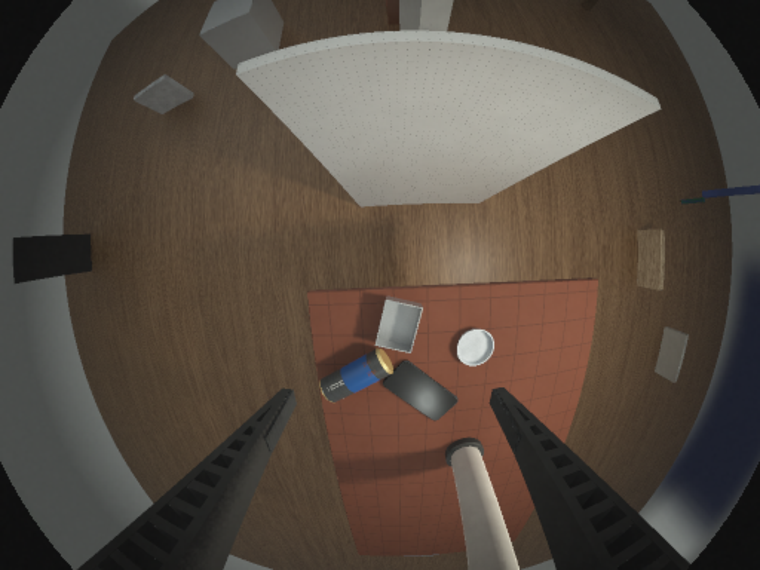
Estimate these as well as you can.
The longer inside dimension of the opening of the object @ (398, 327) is 7.9 centimeters.
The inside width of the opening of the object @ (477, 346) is 6.8 centimeters.
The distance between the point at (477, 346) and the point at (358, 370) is 22.4 centimeters.
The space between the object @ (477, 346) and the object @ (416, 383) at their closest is 6.4 centimeters.
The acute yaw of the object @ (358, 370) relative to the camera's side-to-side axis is 33°.
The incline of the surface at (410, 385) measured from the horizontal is 0°.
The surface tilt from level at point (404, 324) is 1°.
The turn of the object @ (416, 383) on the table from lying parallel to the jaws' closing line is 40°.
